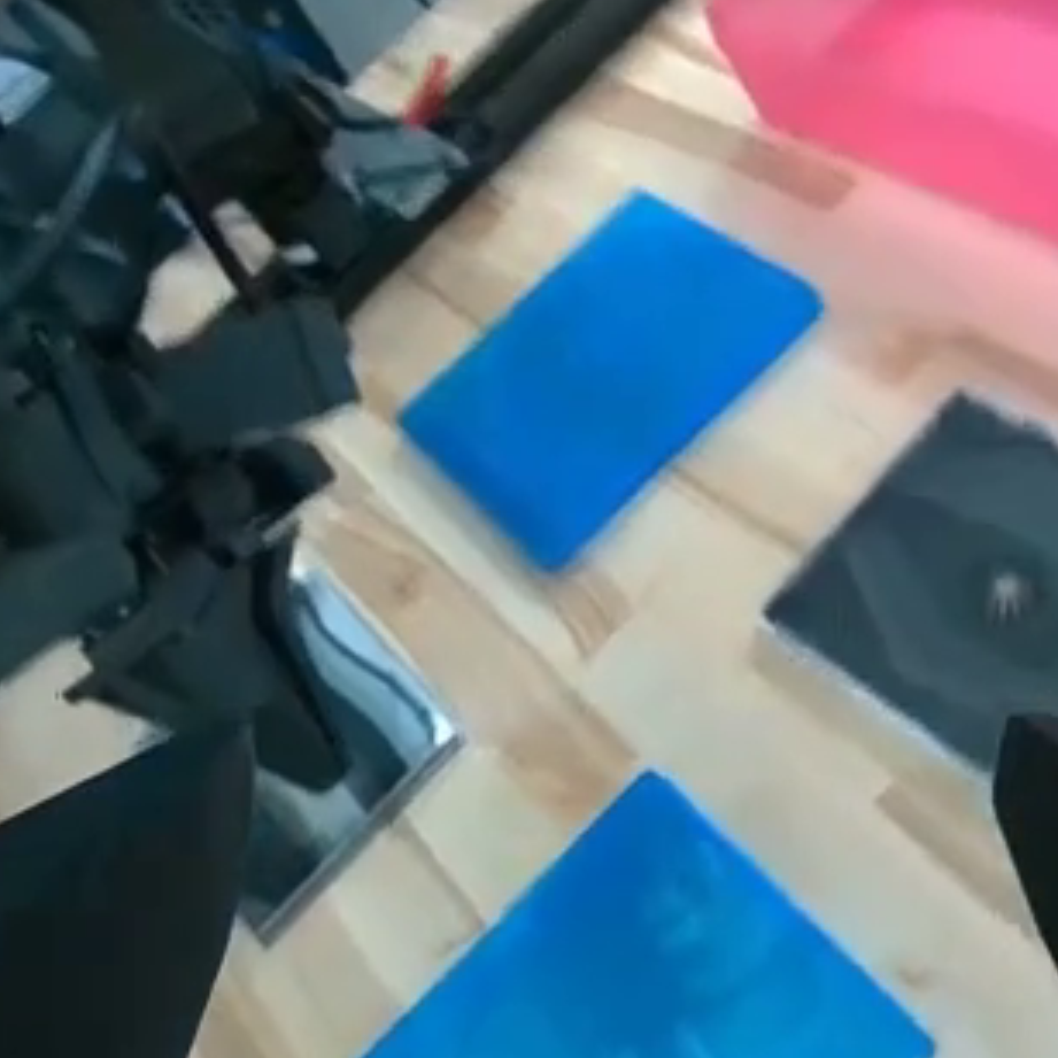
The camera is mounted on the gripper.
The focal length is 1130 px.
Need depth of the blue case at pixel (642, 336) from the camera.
526 mm.
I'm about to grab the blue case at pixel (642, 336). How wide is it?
171 mm.
